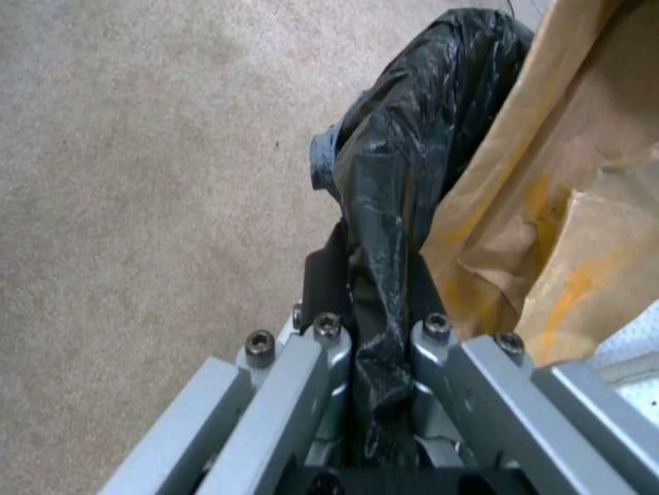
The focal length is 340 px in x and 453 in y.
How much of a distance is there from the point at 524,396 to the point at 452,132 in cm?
8.6

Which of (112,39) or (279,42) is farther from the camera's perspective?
(279,42)

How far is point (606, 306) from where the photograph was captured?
0.17m

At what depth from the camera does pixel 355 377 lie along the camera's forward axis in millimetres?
90

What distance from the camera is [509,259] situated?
165 millimetres

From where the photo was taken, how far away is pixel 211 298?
43.8cm

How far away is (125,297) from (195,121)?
223 millimetres

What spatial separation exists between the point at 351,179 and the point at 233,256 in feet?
1.28

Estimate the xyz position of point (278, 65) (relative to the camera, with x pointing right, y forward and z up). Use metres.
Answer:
(-0.095, 0.634, 0.254)

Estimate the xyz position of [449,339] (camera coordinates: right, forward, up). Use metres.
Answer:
(0.033, 0.090, -0.019)

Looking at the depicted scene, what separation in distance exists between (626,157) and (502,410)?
0.12m

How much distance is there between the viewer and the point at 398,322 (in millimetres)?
90

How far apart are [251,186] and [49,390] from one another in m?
0.30

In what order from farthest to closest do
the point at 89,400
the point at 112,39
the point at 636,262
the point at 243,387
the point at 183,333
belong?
the point at 112,39 > the point at 183,333 > the point at 89,400 > the point at 636,262 > the point at 243,387

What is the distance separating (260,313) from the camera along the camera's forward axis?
465 millimetres

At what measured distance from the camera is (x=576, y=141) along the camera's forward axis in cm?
14.1

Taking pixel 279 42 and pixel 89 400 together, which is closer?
pixel 89 400

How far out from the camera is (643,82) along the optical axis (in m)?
0.13

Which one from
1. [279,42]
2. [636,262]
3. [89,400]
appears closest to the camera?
[636,262]

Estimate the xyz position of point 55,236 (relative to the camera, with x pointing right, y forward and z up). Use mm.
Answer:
(-306, 375, 7)

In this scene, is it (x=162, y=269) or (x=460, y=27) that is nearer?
(x=460, y=27)

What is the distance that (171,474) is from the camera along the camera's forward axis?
0.06m

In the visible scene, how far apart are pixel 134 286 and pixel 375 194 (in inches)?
15.26
